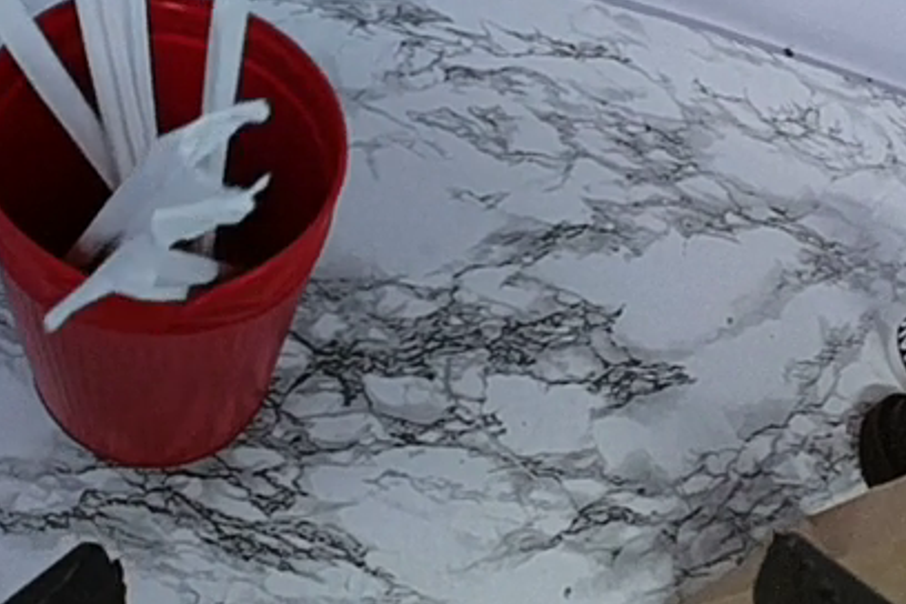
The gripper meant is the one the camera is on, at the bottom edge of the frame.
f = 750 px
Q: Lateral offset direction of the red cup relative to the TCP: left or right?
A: Left.
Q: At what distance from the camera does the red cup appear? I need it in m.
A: About 0.207 m.
